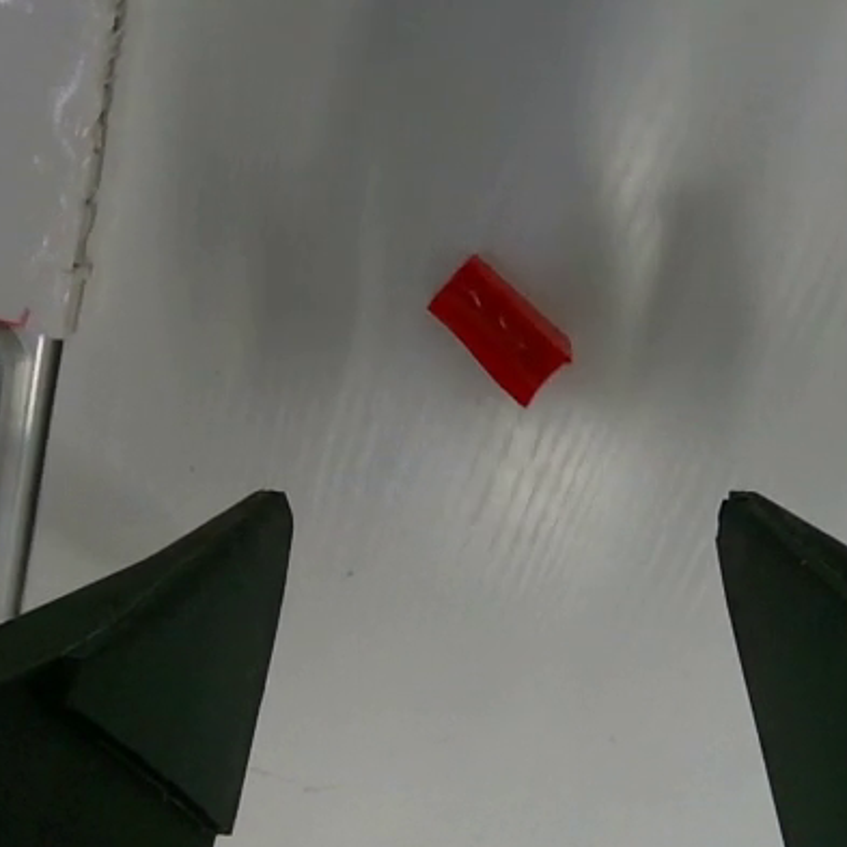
the red lego at 511,339 observed depth	8 inches
